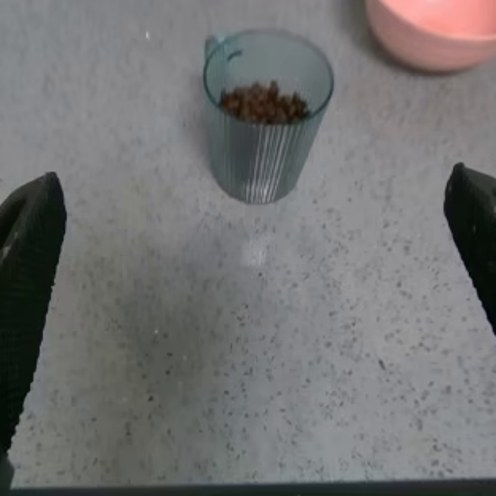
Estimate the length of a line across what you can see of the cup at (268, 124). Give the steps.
Real span ≈ 12.5 cm
Endpoints: (268, 31), (268, 202)
Span in pixels = 202 − 31 = 171 px
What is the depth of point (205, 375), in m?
0.342
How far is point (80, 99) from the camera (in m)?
0.464
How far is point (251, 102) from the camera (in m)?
0.383
